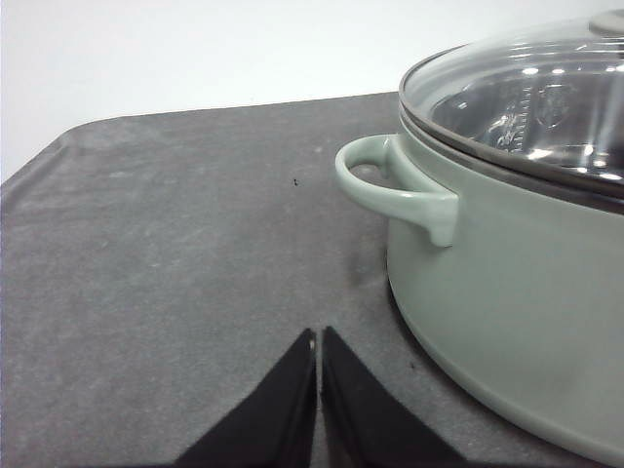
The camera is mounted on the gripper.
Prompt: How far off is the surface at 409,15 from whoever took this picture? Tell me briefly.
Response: Along the camera's viewing axis, the surface at 409,15 is 66.8 cm out.

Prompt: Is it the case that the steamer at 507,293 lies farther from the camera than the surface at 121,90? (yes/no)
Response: no

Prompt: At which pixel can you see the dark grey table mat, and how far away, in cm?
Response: 176,245, 39.2 cm

